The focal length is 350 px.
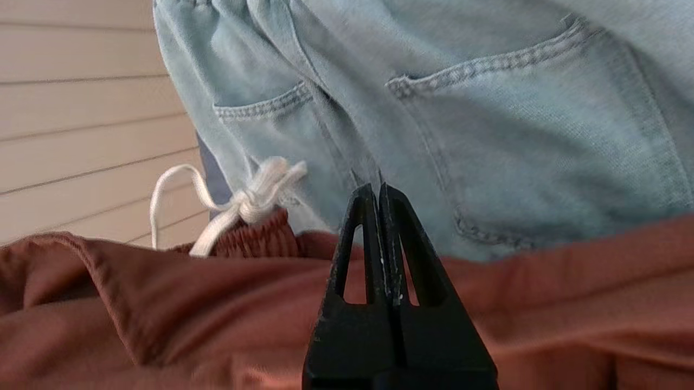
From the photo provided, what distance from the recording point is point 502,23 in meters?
0.179

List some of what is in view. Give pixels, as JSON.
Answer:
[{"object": "white drawstring knot", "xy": [243, 201]}]

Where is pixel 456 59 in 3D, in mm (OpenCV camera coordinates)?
(59, -75, 190)

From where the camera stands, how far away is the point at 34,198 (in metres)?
0.898

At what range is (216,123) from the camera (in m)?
0.324

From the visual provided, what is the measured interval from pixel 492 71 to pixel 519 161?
5.4cm

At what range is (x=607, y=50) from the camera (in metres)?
0.160

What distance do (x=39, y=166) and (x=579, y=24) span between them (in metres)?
1.152

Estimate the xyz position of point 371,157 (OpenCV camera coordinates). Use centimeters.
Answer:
(1.7, -2.9, 26.4)

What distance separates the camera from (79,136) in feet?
3.068

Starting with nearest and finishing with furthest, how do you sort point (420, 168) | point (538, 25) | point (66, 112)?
1. point (538, 25)
2. point (420, 168)
3. point (66, 112)

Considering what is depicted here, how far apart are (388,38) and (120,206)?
45.10 inches

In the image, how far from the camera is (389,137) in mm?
246

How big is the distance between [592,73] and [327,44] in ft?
0.505

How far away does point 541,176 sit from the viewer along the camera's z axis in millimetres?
196

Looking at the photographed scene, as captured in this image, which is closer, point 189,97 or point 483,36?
point 483,36

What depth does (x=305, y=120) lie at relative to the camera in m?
0.274

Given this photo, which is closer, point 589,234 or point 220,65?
point 589,234
